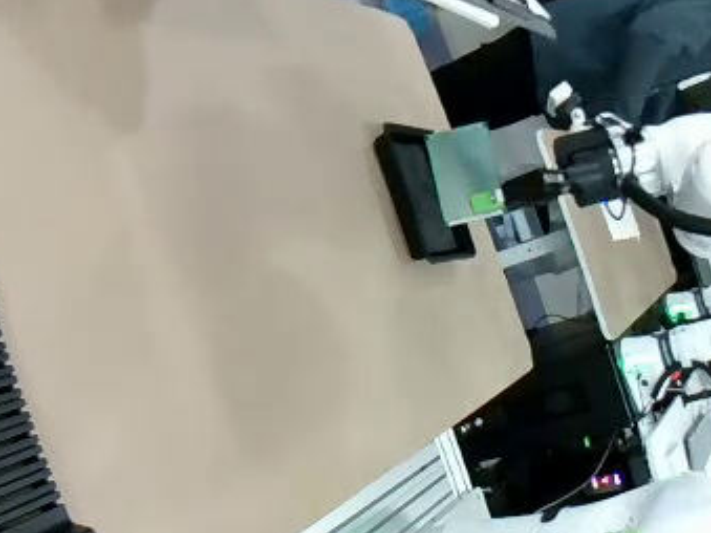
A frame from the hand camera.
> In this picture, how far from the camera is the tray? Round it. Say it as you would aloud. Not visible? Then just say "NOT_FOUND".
ninety-four centimetres
